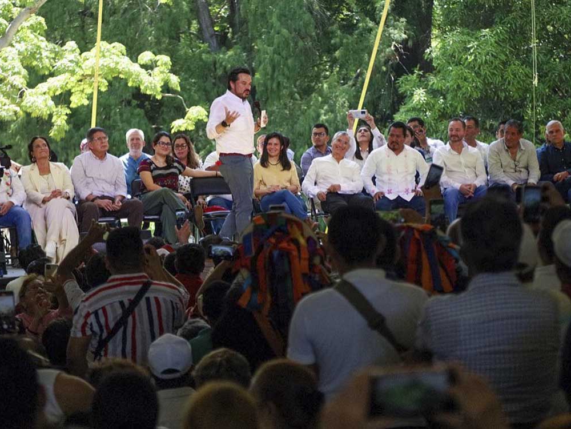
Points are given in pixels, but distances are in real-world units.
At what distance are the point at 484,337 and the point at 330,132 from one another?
1314 inches

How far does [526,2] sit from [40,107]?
7.97 metres

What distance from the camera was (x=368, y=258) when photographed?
6.19 meters

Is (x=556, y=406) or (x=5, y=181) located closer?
(x=556, y=406)

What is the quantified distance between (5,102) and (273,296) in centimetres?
2932

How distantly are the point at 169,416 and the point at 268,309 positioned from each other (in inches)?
20.1

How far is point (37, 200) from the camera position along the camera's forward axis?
744 inches

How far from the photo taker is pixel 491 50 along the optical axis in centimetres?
3561

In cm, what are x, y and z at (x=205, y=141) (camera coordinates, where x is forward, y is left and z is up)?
(4182, 146, 132)

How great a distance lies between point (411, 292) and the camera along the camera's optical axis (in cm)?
605

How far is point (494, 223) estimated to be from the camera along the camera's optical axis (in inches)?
220

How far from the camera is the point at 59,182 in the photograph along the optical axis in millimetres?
19433

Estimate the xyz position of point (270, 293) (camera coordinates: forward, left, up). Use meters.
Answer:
(6.96, 0.05, -0.24)

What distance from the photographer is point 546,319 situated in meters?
5.51

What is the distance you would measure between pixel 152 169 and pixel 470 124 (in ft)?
14.2

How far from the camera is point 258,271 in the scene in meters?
6.97

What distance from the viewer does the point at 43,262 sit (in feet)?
43.1

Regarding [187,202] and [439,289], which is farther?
[187,202]

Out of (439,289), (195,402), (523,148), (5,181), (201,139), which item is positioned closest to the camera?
(195,402)

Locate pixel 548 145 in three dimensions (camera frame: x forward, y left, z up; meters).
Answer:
(22.61, -2.58, 0.68)

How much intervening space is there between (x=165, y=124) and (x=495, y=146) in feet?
65.7

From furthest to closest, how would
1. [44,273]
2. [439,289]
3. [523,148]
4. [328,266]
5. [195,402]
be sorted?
1. [523,148]
2. [44,273]
3. [328,266]
4. [439,289]
5. [195,402]
